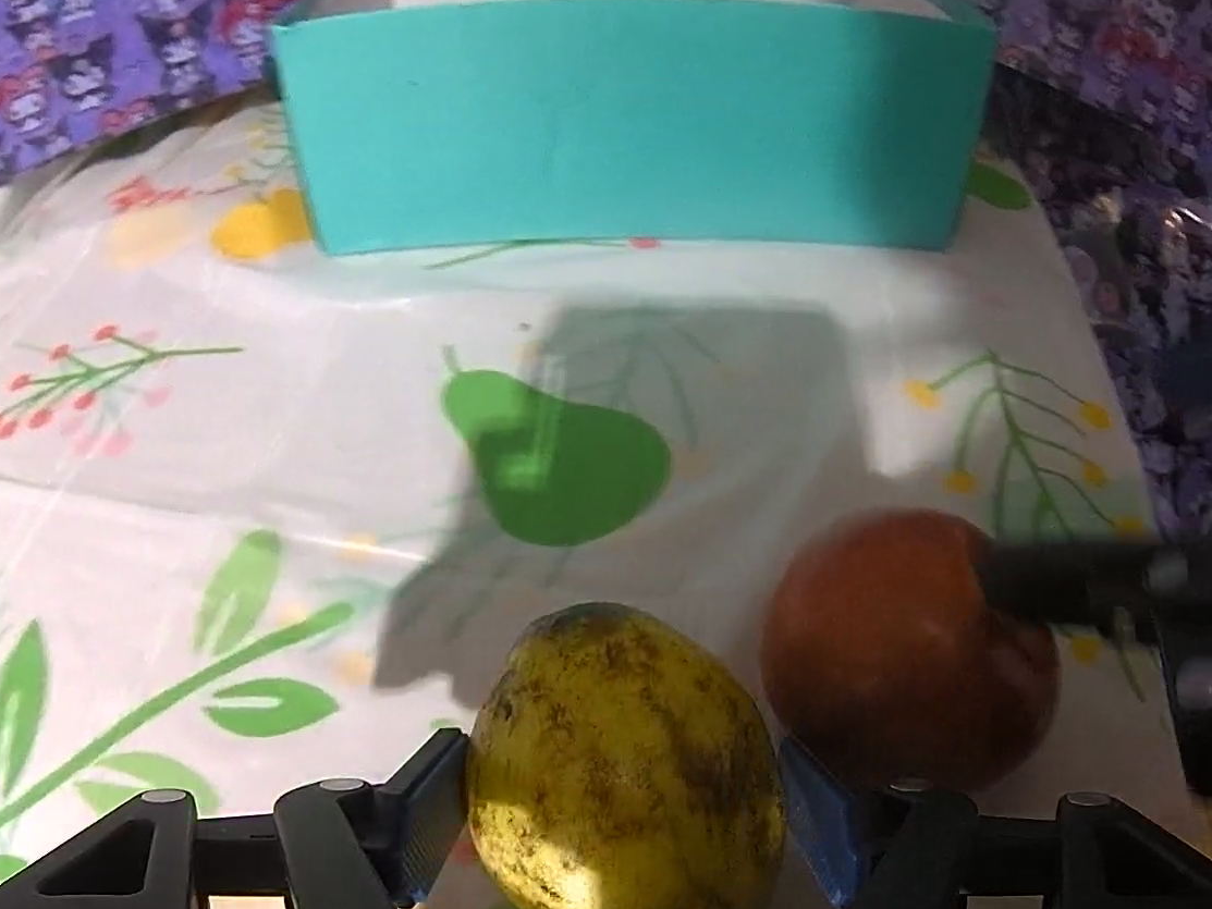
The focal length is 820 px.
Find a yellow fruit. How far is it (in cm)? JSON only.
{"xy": [626, 790], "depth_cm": 12.0}
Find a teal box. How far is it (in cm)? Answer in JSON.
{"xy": [632, 148], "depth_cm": 29.7}
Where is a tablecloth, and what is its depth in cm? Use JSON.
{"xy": [131, 486], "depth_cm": 24.7}
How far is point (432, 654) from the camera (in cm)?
20.9
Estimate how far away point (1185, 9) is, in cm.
34.2
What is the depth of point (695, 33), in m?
0.26
